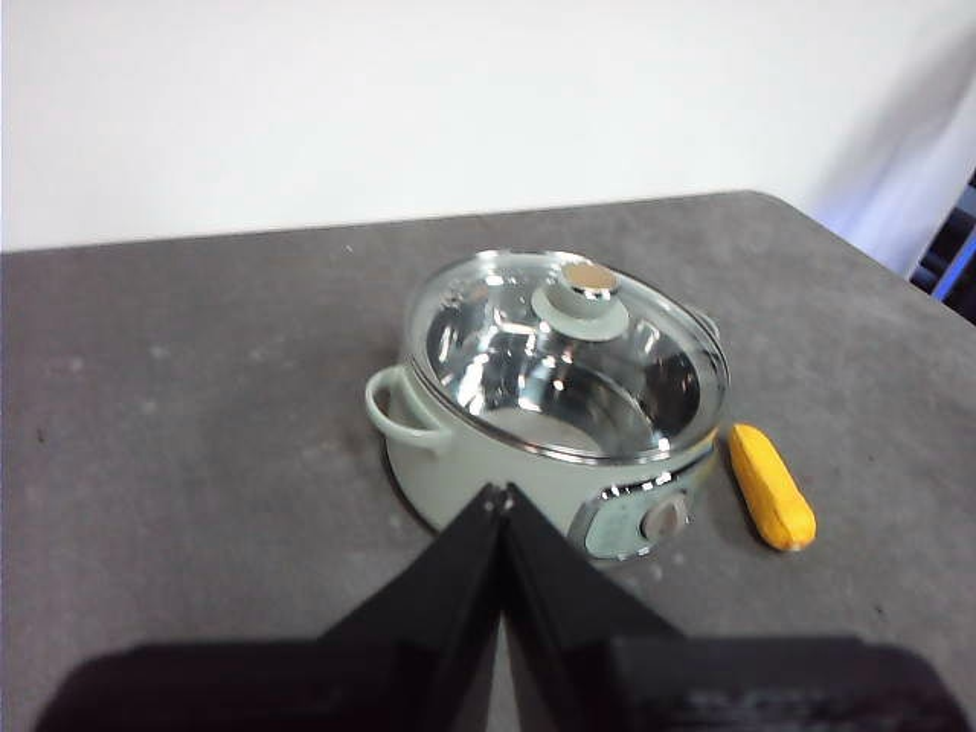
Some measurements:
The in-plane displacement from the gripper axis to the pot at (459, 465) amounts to 2.5 centimeters to the left and 14.1 centimeters down.
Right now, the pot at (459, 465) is 31.0 centimeters from the gripper tips.
